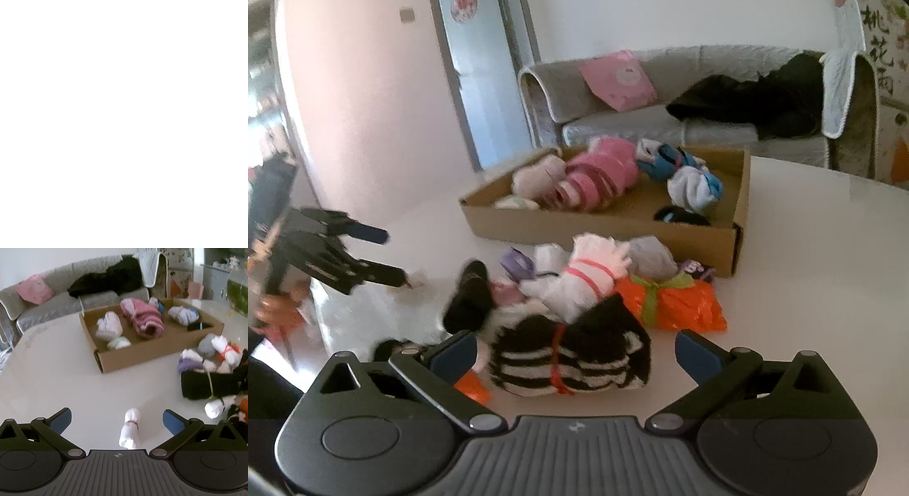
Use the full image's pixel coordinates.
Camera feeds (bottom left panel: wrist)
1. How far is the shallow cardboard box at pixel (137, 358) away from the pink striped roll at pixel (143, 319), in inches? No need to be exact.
4in
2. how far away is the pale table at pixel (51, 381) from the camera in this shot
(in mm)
246mm
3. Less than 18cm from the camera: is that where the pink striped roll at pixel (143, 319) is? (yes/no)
No
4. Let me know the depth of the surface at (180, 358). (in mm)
230mm
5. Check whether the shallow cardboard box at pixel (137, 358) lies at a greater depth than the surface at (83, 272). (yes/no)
No
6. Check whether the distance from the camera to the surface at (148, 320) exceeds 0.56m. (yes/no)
No
